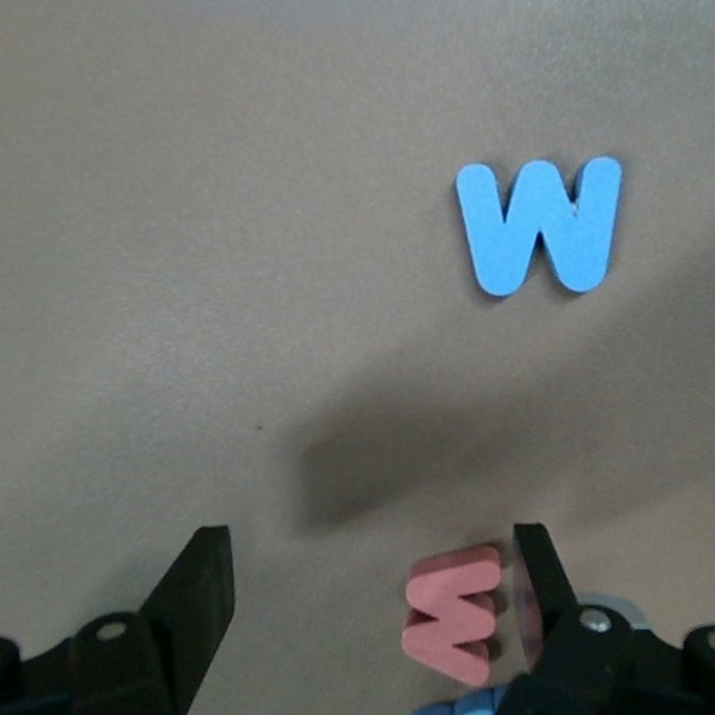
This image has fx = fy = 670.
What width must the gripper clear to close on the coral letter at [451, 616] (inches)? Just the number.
0.9
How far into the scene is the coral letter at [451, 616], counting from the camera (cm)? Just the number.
17.5
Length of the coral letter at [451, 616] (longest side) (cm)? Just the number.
3.4
